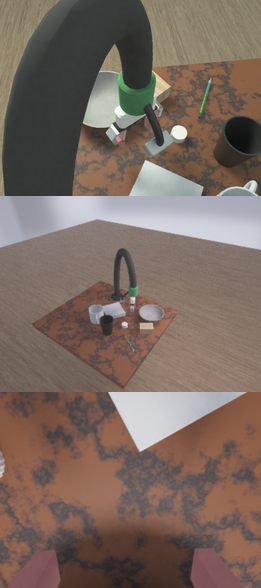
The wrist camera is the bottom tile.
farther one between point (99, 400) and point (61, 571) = point (61, 571)
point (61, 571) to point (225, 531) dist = 13.5 cm
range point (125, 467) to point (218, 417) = 6.6 cm
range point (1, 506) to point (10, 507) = 0.6 cm
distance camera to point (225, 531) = 13.8 cm
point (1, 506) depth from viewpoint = 12.6 cm
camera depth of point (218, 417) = 11.1 cm
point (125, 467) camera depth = 12.0 cm
